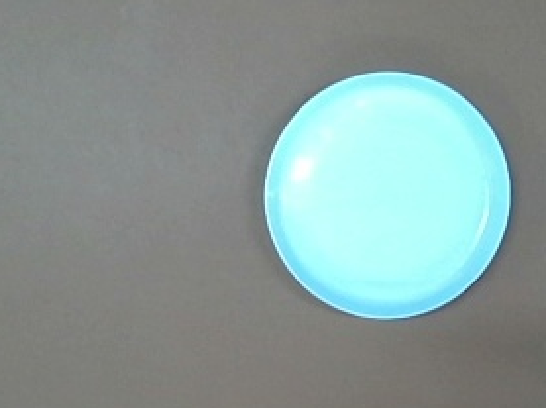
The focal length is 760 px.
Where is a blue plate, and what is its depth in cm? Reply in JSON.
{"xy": [387, 171], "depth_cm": 58.8}
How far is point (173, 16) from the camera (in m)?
0.581
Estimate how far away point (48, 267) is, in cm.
60.7
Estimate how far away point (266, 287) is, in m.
0.606
